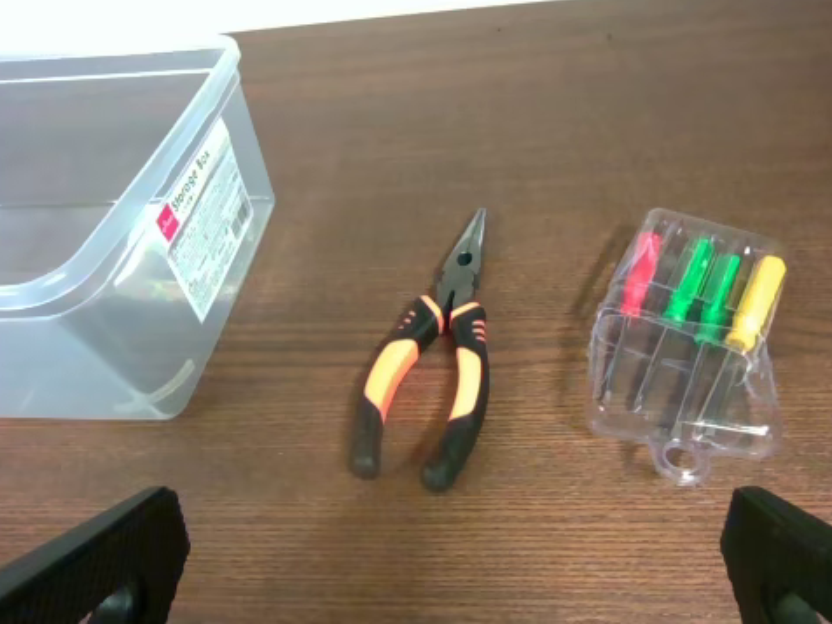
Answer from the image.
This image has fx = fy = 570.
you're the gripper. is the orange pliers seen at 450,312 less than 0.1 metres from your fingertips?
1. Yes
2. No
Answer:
2
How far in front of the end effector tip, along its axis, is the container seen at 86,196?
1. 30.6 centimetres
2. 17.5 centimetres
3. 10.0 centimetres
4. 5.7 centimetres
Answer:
1
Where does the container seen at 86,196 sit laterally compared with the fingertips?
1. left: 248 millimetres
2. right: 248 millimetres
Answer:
1
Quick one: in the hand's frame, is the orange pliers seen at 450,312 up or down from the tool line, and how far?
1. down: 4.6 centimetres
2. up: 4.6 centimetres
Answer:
1
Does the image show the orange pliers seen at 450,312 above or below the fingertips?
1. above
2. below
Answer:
1
